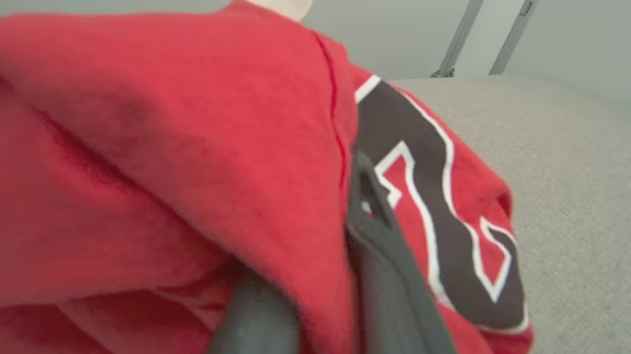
Compute the depth of the surface at <574, 35> in camera coordinates. Use centimetres. Format: JSON
Answer: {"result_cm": 81.8}
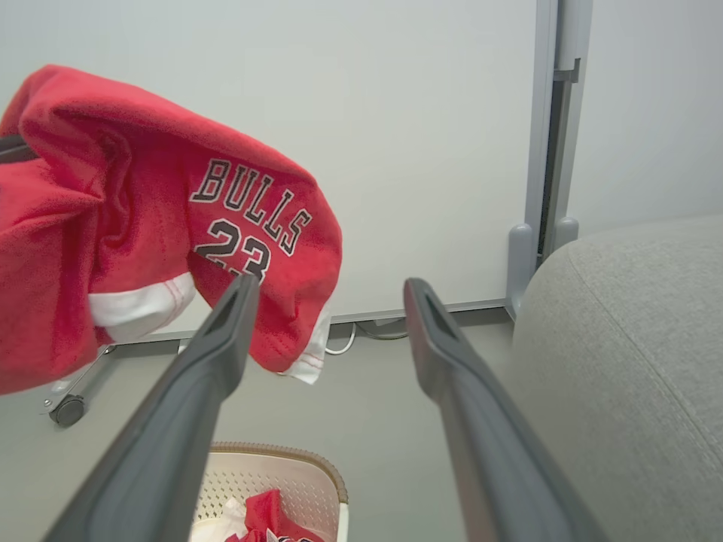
Compute the depth of the surface at <50, 499> in camera coordinates. Use centimetres. Format: JSON
Answer: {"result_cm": 57.3}
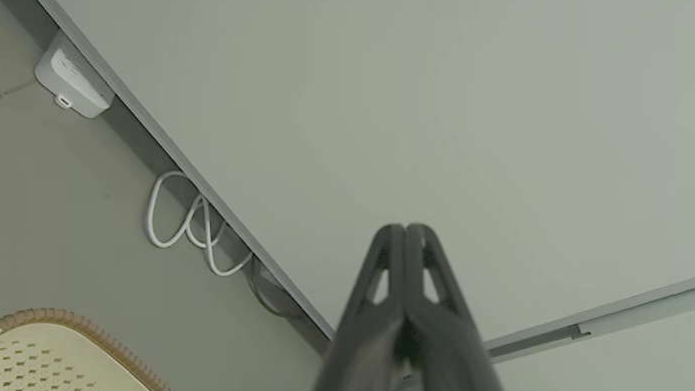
Compute the depth of the surface at <155, 49> in camera coordinates. Use centimetres. Format: JSON
Answer: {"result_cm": 66.5}
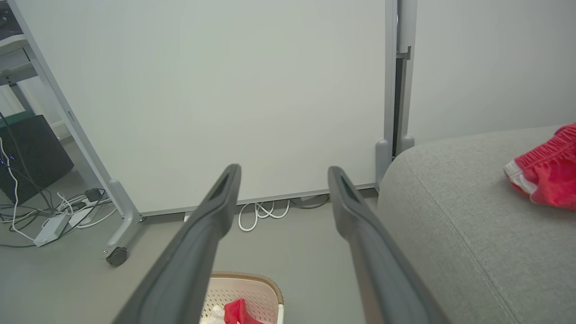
Compute the depth of the surface at <479, 287> in camera coordinates. Use centimetres. Format: JSON
Answer: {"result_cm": 20.3}
